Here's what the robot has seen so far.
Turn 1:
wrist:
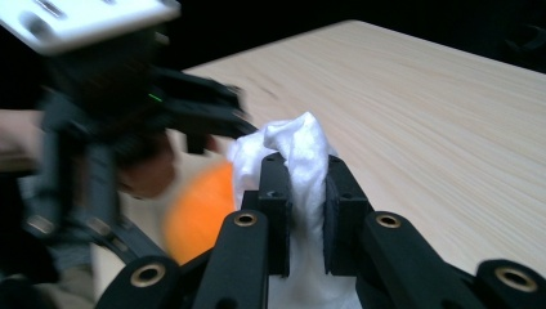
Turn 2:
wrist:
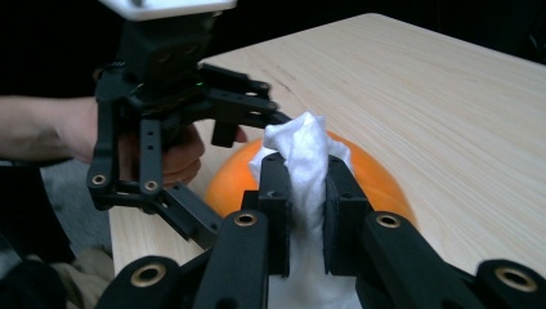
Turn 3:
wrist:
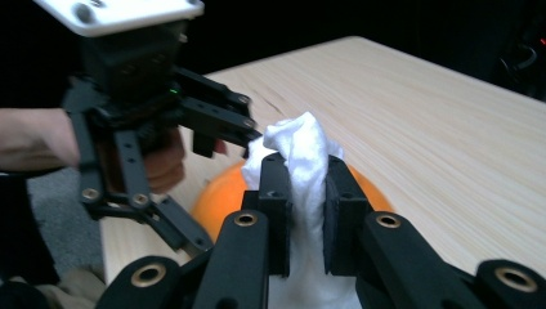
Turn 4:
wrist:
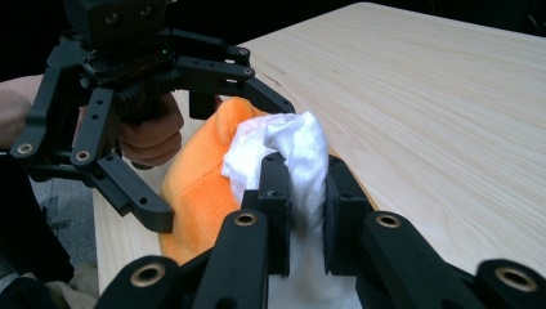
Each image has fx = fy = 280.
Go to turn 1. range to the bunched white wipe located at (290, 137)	9 centimetres
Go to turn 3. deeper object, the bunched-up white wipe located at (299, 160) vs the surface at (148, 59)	the surface at (148, 59)
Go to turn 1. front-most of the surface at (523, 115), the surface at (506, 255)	the surface at (506, 255)
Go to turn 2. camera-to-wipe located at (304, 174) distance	9 centimetres
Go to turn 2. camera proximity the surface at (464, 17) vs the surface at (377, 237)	the surface at (377, 237)
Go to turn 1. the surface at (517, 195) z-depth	25 centimetres
